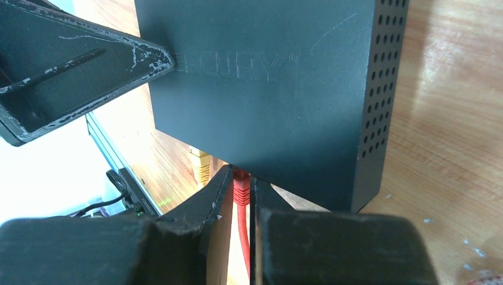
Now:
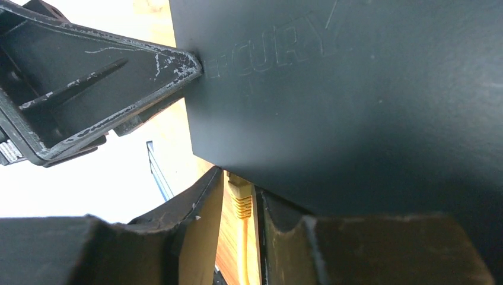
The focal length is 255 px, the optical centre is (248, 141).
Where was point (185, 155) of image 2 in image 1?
[136, 123]
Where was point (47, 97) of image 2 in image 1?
[24, 83]
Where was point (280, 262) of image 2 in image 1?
on the gripper
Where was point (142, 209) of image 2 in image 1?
[79, 170]
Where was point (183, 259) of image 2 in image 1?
on the gripper
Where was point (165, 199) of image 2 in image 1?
[108, 160]
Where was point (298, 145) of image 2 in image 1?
[249, 144]
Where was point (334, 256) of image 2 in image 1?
on the gripper
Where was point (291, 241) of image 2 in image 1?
on the gripper
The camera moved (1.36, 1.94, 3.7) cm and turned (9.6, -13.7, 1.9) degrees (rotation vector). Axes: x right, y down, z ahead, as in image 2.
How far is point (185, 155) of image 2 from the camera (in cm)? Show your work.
Match in image 1: (136, 123)
Lens distortion: small
Corrected for the turn = (136, 123) rotated by (-9.6, 13.7, -1.9) degrees = (203, 168)
Parallax in x = 203 - 185 = 18 px
Pixels from centre = 203 - 248 = -45 px
Depth = (focal length * move right - pixels from centre * move ahead) / parallax = (255 * 1.36 - (-45) * 3.7) / 18 = (346.8 - (-166.5)) / 18 = 513.3 / 18 = 28.5 cm
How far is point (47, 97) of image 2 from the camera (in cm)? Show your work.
Match in image 1: (24, 83)
Lens distortion: small
Corrected for the turn = (24, 83) rotated by (-9.6, 13.7, -1.9) degrees = (117, 137)
Parallax in x = 117 - 47 = 70 px
Pixels from centre = 117 - 248 = -131 px
Depth = (focal length * move right - pixels from centre * move ahead) / parallax = (255 * 1.36 - (-131) * 3.7) / 70 = (346.8 - (-484.7)) / 70 = 831.5 / 70 = 11.9 cm
